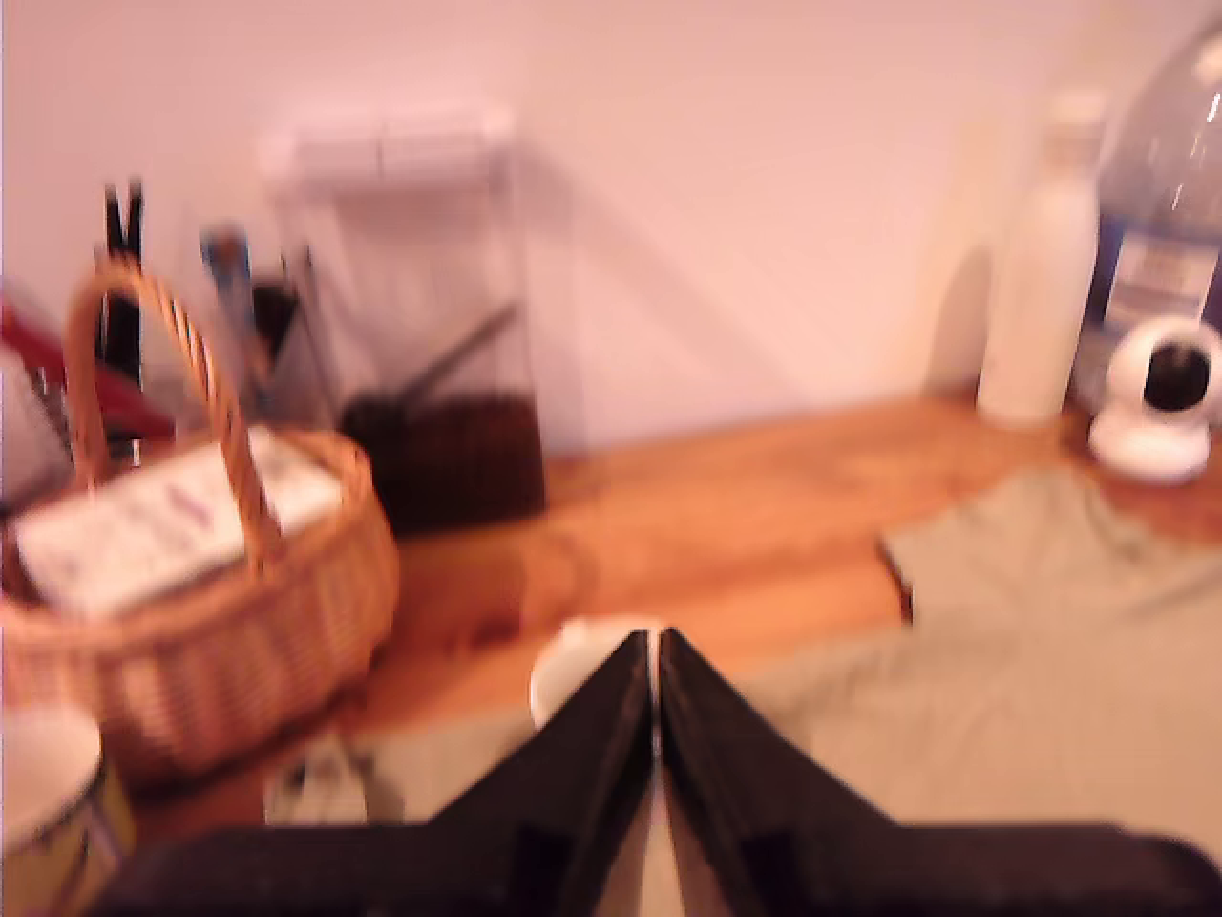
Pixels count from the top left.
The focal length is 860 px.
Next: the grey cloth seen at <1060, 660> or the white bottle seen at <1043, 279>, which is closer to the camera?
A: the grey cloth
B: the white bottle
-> A
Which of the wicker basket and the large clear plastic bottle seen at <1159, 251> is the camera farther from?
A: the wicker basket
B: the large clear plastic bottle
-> B
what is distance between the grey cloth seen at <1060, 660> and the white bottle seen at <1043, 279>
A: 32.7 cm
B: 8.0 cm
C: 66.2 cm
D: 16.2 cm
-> A
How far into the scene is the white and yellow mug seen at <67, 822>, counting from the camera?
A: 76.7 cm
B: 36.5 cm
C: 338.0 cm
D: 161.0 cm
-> B
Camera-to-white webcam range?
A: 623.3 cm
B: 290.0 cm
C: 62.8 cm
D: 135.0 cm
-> C
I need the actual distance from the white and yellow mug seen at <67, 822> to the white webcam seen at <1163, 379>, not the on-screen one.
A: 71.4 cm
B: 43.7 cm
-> A
